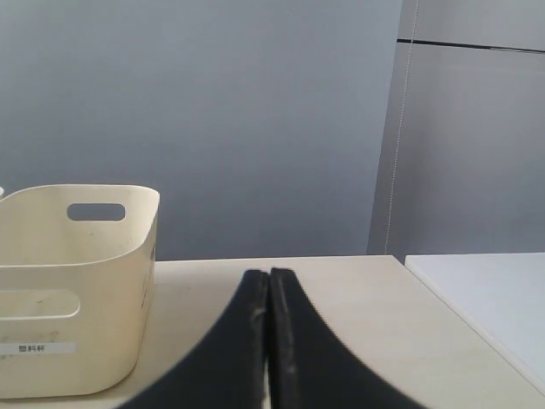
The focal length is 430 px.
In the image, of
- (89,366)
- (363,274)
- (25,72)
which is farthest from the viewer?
(25,72)

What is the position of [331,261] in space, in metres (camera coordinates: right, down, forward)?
(0.097, 0.095, 0.714)

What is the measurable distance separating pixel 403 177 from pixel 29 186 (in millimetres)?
837

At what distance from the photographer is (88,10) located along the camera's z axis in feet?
2.68

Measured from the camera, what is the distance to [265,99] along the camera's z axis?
3.025 ft

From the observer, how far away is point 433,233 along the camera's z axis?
1093 mm

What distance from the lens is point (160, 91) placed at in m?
0.88

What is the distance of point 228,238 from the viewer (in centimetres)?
100.7

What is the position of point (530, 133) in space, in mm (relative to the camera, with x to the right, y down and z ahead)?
(630, -174, 1049)

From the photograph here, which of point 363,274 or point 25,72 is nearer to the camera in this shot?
point 363,274

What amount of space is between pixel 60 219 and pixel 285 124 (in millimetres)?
522

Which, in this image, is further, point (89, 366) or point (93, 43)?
point (93, 43)

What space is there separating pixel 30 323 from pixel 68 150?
602 mm

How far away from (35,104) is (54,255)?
16.63 inches

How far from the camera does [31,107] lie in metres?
0.86

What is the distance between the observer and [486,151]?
104.5 centimetres

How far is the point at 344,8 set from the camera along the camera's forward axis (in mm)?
887

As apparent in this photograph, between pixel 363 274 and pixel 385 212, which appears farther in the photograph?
pixel 385 212

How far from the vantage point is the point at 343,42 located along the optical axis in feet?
2.98

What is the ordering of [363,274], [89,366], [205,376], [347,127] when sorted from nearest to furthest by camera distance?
[205,376] < [89,366] < [363,274] < [347,127]

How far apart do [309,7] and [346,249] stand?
0.56 metres

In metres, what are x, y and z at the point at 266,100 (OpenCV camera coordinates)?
(-0.012, -0.227, 0.923)

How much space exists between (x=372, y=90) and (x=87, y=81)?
0.60 meters
